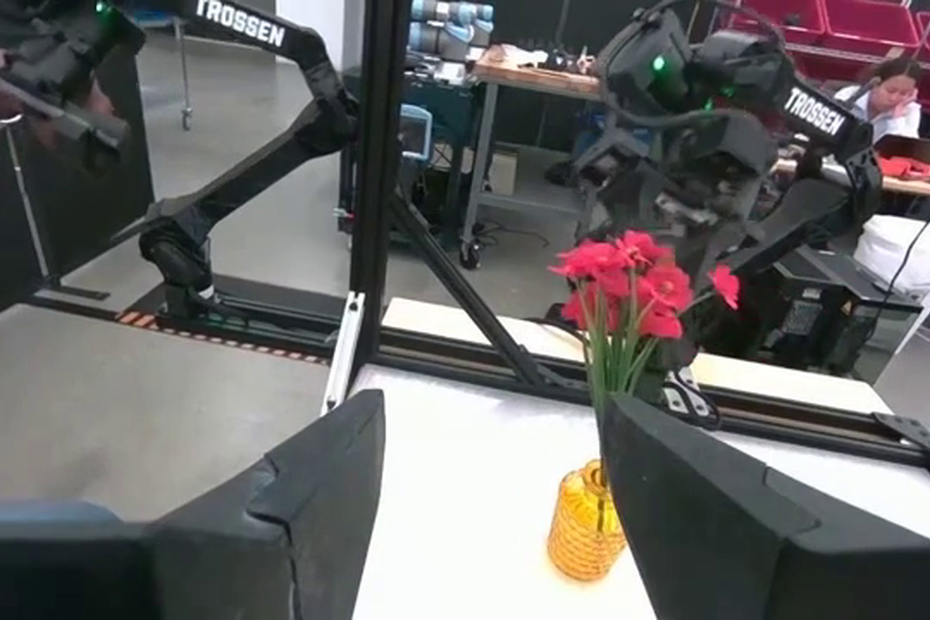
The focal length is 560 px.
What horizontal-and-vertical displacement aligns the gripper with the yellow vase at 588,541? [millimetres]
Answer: right by 111 and down by 290
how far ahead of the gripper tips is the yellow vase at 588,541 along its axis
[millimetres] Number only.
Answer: 274
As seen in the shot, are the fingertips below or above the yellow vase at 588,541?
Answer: above
